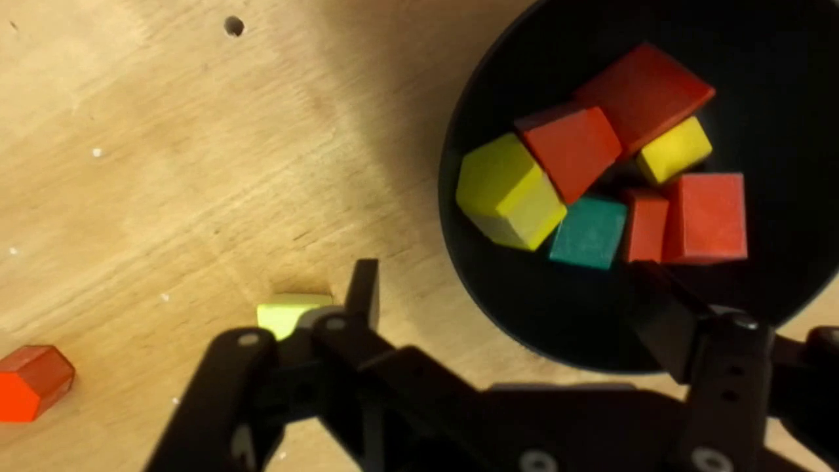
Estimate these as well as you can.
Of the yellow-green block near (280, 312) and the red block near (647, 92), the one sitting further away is the yellow-green block.
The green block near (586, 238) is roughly 30 mm across.
